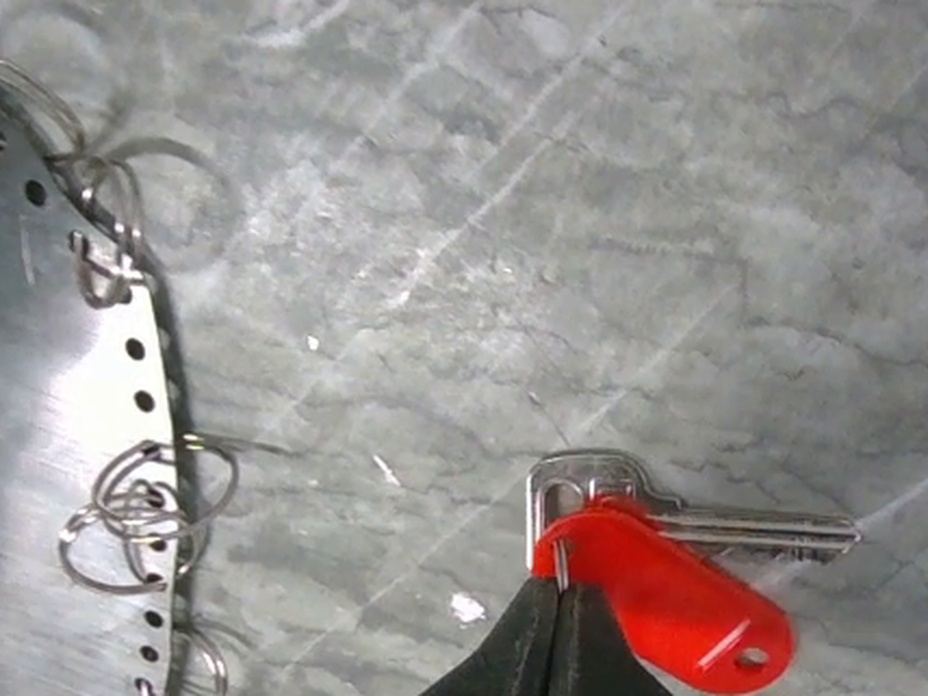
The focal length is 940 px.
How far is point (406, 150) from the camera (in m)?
0.135
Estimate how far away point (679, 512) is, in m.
0.154
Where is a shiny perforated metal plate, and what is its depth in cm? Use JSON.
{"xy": [33, 365], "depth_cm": 16.6}
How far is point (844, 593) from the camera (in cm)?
15.5
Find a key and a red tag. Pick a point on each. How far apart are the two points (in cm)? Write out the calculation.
Key: pixel (601, 478), depth ≈ 15.4 cm
Red tag: pixel (703, 625), depth ≈ 15.4 cm
Offset across the image ≈ 2.9 cm
Depth offset = 15.4 - 15.4 = 0.0 cm
Straight-line distance = √(offset across the image² + depth offset²) = √(2.9² + 0.0²) = 2.9 cm
